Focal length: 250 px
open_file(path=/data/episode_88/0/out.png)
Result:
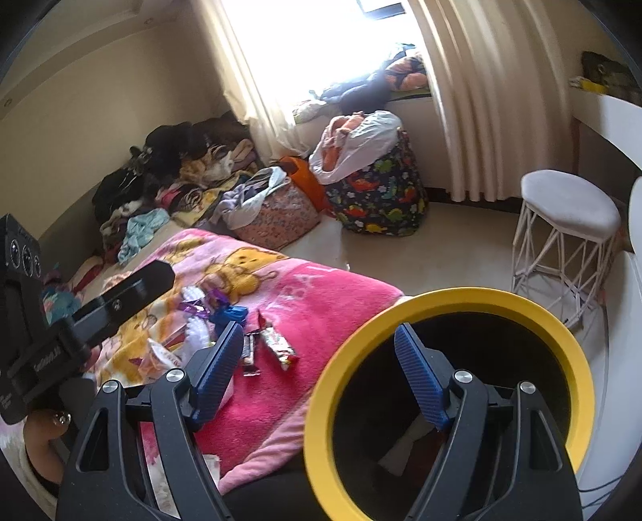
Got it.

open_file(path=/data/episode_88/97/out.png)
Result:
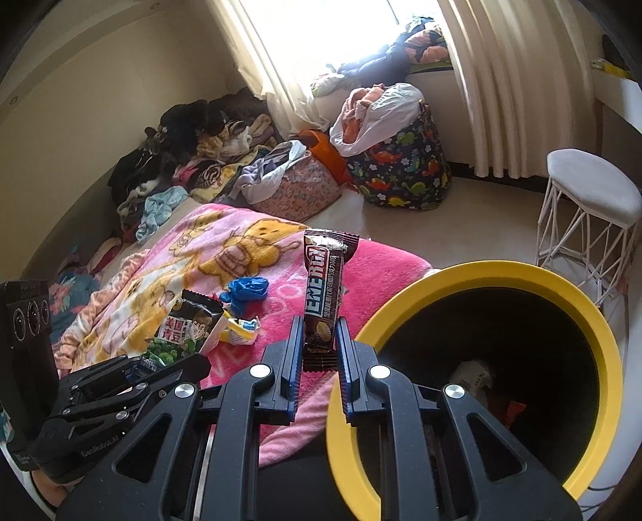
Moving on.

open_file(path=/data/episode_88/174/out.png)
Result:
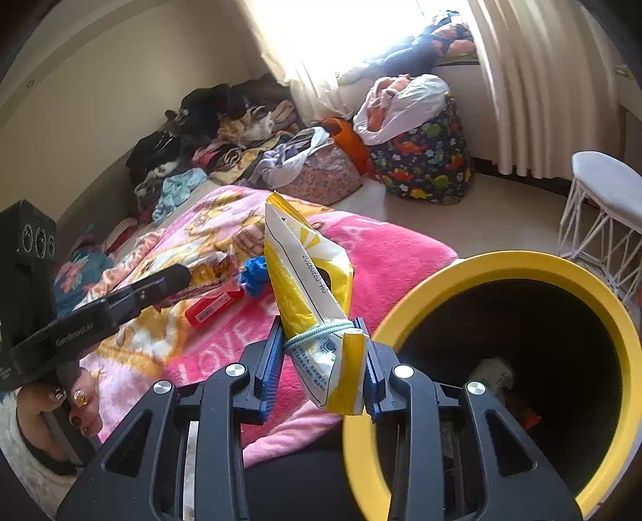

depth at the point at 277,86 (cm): 155.0
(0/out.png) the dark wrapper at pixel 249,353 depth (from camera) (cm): 28.2
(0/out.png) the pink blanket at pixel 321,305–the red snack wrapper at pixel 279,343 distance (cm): 8.0
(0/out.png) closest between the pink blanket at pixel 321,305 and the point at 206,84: pink blanket at pixel 321,305
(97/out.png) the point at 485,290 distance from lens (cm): 21.1
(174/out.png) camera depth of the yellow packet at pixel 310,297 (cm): 11.3
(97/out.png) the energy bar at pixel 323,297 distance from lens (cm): 12.2
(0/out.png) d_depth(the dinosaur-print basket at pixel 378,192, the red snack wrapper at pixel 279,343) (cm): 78.6
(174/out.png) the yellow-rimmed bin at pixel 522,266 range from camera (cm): 17.6
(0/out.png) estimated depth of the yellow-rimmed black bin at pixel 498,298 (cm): 21.2
